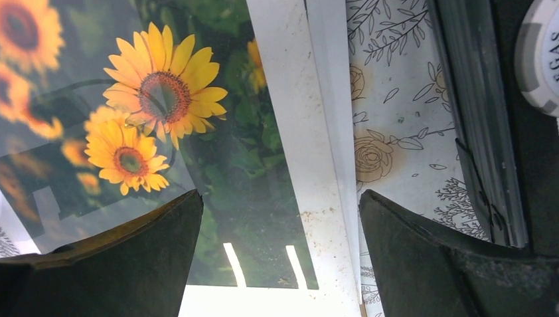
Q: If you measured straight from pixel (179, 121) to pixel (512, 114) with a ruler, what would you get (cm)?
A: Around 14.5 centimetres.
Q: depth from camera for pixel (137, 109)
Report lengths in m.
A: 0.163 metres, roughly.
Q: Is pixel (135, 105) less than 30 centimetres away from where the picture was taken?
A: yes
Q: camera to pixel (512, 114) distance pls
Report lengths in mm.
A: 75 millimetres, roughly.
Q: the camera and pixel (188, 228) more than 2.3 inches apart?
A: yes
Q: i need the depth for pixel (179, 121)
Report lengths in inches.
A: I'd estimate 6.3 inches.
